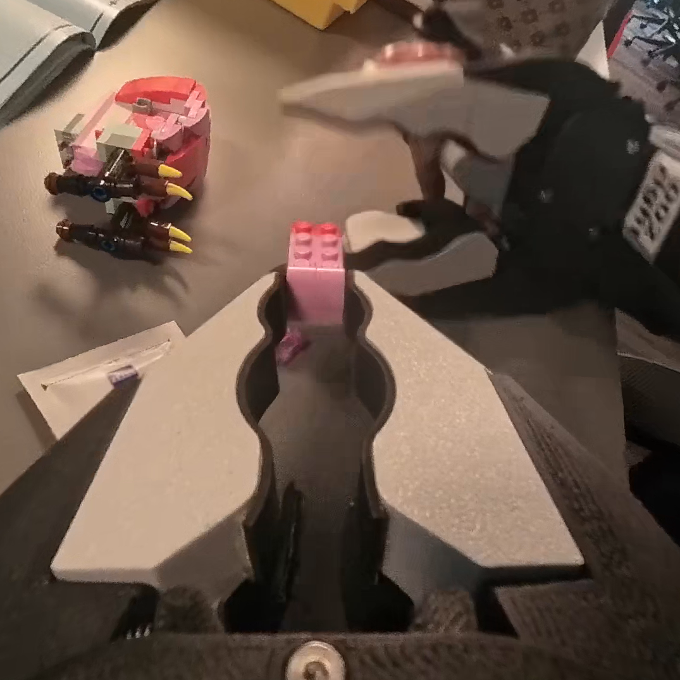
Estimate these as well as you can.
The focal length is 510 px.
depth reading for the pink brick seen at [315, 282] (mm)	140
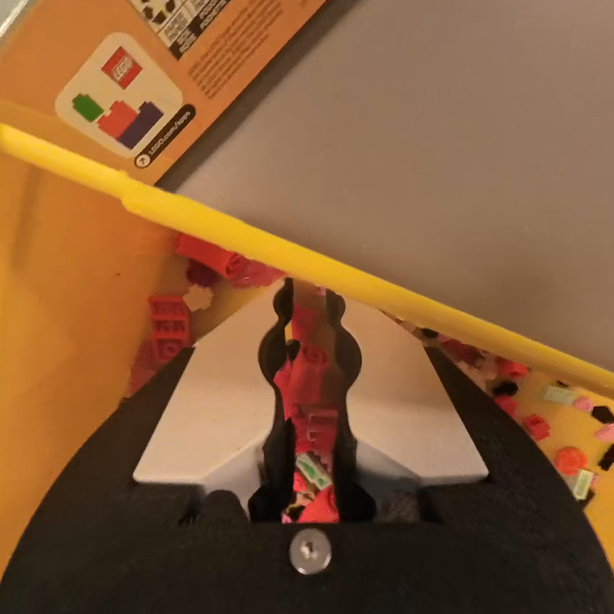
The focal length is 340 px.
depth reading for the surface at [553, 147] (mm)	146
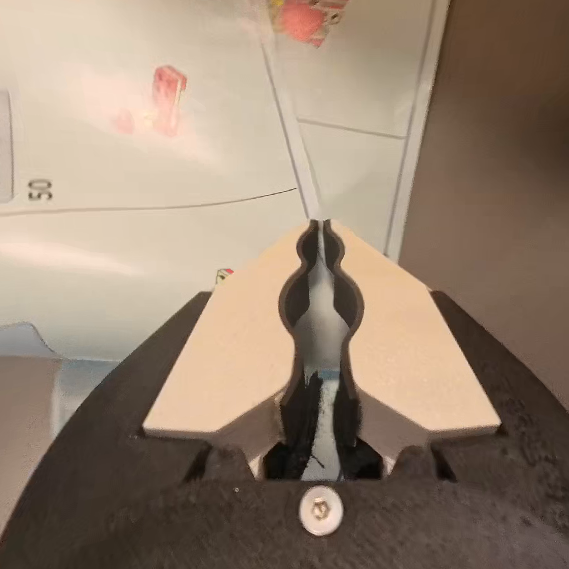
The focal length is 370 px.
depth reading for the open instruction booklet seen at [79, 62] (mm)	161
